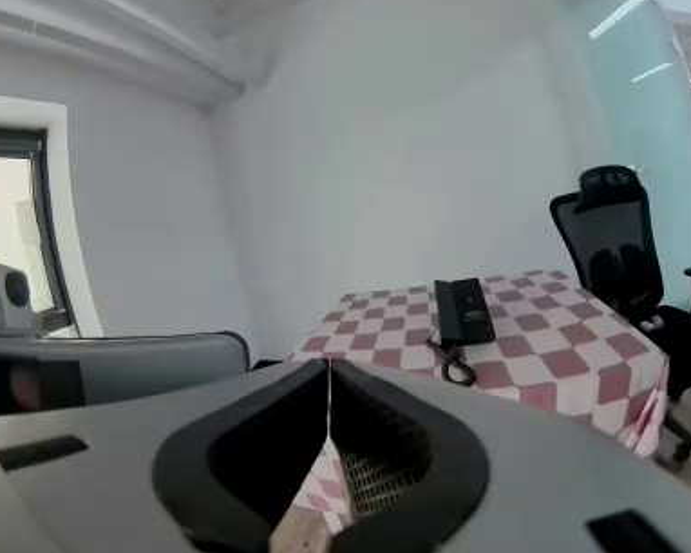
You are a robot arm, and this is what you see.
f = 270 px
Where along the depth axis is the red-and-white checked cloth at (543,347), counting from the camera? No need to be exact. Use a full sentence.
Seen from the camera, the red-and-white checked cloth at (543,347) lies at a depth of 502 millimeters.
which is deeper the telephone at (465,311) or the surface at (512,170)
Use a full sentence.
Of the telephone at (465,311) and the surface at (512,170), the more remote from the camera is the surface at (512,170).
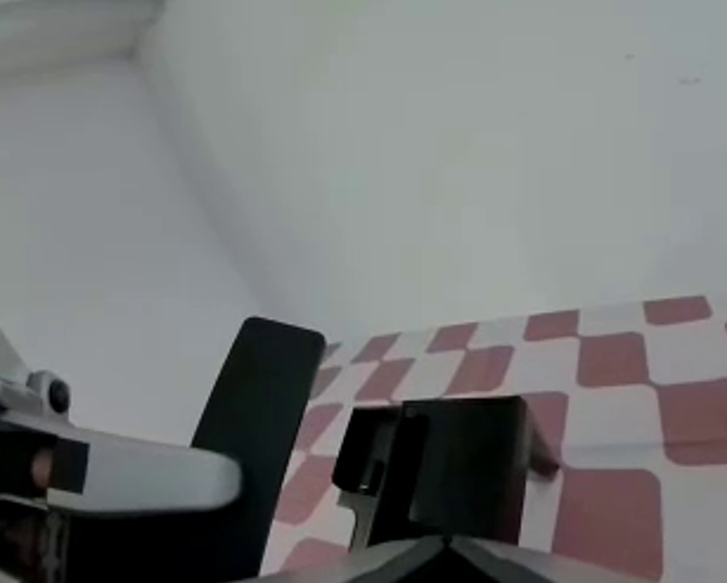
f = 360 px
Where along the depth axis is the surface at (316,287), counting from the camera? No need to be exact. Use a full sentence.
Seen from the camera, the surface at (316,287) lies at a depth of 1412 millimeters.
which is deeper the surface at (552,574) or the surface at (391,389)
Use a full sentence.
Of the surface at (552,574) and the surface at (391,389), the more remote from the camera is the surface at (391,389).
